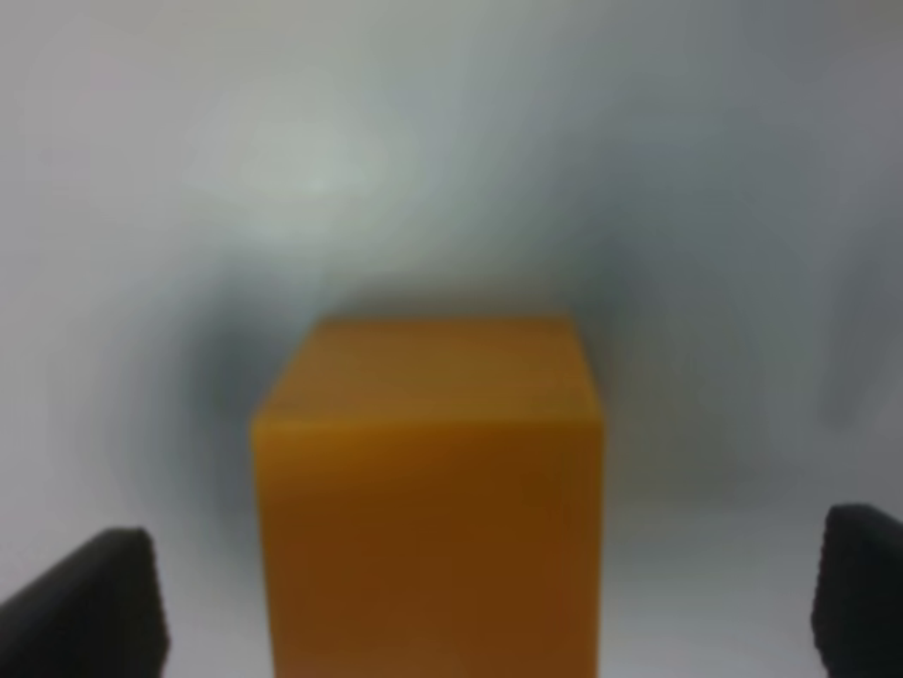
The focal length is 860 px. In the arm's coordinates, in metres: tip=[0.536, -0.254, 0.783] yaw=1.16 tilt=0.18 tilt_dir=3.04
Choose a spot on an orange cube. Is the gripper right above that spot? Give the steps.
Orange cube: at (431, 468)
Going straight down, the gripper lands at: (472, 554)
Gap right in the image ~ -0.005 m
Gap up in the image ~ 0.015 m
Image right, in the arm's axes = (cos(yaw), sin(yaw)) = (cos(1.16), sin(1.16)) = (0.399, 0.917)
Image up, in the arm's axes = (-sin(yaw), cos(yaw)) = (-0.917, 0.399)
Move = gap right * image right + gap up * image up = -0.005 * (0.399, 0.917) + 0.015 * (-0.917, 0.399) = (-0.016, 0.001) m
Goal = tip + move = (0.536, -0.254) + (-0.016, 0.001) = (0.520, -0.253) m
Length of the move = sqrt((-0.016)**2 + 0.001**2) = 0.016 m
Lined up (within 0.02 m)? 0.016 < 0.02, so yes
